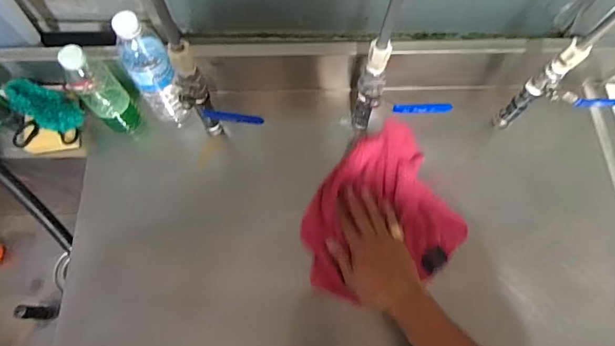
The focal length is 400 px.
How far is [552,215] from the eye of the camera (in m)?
0.641

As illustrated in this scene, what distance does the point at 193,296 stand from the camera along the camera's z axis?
612 mm

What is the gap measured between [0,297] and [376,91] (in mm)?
972

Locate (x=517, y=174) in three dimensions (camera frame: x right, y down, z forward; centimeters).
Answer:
(35.7, 0.2, 67.8)

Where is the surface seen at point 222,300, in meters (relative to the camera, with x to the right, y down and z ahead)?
(-0.133, 0.200, 0.625)

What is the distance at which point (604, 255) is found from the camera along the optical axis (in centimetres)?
59.8

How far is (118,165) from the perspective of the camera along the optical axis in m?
0.660

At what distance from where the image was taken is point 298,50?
2.369ft

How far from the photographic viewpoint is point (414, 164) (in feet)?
2.071

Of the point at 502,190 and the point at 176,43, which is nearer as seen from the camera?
the point at 176,43

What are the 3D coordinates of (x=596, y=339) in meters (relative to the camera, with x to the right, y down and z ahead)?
(0.407, 0.235, 0.563)

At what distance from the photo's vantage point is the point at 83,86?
1.965 feet

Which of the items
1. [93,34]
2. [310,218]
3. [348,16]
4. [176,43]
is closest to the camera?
[176,43]

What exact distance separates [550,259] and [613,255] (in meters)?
0.093

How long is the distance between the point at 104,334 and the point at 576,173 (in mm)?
779

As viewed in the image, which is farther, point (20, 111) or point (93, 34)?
point (93, 34)

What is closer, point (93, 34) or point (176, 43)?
point (176, 43)

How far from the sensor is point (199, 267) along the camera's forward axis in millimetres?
626

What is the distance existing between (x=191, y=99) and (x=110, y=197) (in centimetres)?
23.4

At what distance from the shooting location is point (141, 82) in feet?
1.850

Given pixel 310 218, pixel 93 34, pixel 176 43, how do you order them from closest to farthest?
pixel 176 43, pixel 310 218, pixel 93 34

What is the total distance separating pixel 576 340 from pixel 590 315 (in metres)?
0.042

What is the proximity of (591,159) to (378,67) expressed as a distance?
431mm
